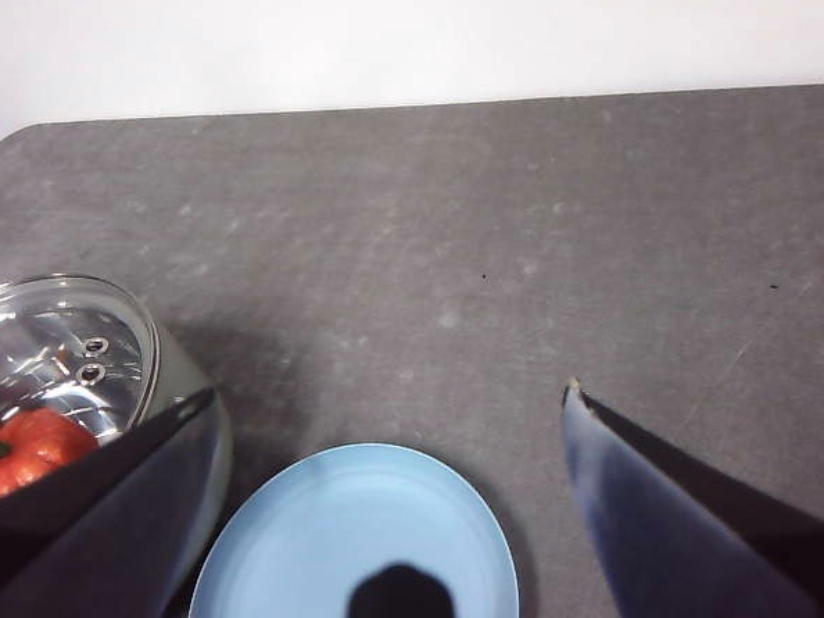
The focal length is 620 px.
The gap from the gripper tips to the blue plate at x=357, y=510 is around 323mm.
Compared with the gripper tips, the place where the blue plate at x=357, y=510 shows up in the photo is lower.
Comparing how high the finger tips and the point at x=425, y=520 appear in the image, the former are higher.
